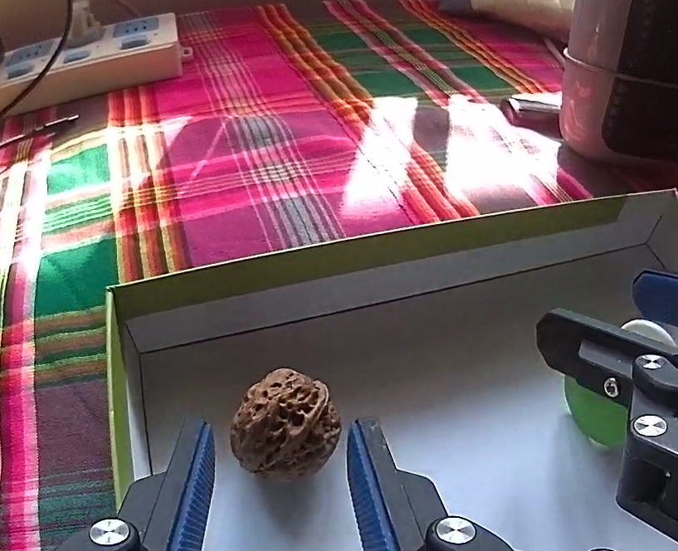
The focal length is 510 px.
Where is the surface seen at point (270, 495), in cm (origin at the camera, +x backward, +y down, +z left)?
(-13.7, 6.3, 1.9)

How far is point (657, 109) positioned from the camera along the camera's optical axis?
0.762 feet

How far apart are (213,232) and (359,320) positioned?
0.07 m

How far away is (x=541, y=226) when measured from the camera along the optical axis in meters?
0.18

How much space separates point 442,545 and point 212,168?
209mm

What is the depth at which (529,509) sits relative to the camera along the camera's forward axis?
138mm

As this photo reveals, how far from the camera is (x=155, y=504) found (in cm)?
8.0

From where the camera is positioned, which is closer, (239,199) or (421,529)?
(421,529)

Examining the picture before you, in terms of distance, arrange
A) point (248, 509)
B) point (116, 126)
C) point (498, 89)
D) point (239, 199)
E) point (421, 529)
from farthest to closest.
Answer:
point (498, 89) > point (116, 126) > point (239, 199) > point (248, 509) > point (421, 529)

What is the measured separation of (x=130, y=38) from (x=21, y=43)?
18.7 cm

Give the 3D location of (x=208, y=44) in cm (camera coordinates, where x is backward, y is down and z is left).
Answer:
(-35.4, -17.8, 9.5)

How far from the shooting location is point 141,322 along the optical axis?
155mm

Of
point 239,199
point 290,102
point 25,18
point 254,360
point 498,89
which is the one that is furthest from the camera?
point 25,18

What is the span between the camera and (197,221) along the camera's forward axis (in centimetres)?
21.4

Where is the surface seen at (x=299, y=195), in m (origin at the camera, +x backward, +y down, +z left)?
(-0.228, -0.036, 0.018)

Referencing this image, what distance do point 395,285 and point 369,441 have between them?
0.279 feet

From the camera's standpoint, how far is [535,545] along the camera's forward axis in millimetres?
130

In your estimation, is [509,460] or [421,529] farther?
[509,460]

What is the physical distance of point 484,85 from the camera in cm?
32.9

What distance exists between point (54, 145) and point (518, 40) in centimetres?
38.0

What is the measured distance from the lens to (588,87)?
23.6cm

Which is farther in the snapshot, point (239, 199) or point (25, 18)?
point (25, 18)

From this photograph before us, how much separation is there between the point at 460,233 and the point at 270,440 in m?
0.10
